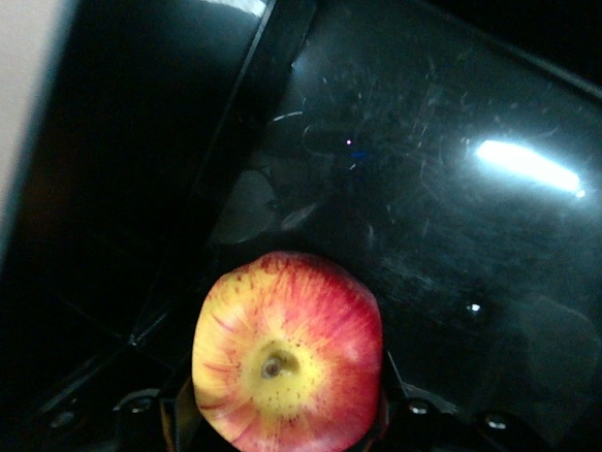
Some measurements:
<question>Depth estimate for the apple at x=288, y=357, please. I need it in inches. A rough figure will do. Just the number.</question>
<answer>5</answer>
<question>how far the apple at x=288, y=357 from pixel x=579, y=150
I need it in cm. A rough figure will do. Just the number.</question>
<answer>15</answer>
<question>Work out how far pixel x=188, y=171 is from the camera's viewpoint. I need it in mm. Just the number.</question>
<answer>187</answer>
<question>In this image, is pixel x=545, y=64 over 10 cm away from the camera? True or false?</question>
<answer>true</answer>
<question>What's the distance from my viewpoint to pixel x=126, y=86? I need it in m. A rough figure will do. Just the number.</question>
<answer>0.12</answer>
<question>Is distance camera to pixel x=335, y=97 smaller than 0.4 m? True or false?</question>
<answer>true</answer>
